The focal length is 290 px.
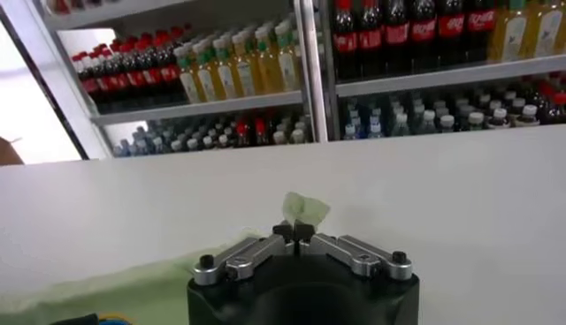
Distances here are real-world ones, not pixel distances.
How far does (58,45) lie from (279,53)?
5.211ft

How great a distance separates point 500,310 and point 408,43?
808 millimetres

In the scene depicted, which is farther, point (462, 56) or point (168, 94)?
point (168, 94)

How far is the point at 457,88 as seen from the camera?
1.038 metres

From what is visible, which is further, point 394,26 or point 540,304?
point 394,26

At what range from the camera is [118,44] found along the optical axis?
114.5 centimetres

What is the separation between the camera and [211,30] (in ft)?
3.883

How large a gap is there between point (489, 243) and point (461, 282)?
0.051 meters

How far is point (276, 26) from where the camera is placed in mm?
965

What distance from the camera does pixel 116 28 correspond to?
4.282ft

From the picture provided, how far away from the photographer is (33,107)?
2.059 metres

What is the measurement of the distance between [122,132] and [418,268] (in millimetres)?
2145

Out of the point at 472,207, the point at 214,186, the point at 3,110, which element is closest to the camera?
the point at 472,207

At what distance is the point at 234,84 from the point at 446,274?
89.9cm

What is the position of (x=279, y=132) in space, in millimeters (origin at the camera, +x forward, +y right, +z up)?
(1061, -26, 123)

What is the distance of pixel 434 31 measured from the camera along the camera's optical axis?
0.803 meters

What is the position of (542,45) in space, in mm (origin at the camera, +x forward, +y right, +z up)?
(763, 671, 316)

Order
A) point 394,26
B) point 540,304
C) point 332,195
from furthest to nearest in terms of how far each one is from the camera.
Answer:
point 394,26
point 332,195
point 540,304

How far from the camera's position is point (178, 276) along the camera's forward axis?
272 mm

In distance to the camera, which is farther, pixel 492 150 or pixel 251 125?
pixel 251 125

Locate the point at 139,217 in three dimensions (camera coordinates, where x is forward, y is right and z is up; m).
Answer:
(0.369, -0.186, -0.065)

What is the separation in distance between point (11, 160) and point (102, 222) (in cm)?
259.2

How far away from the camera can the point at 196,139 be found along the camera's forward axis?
1150 millimetres
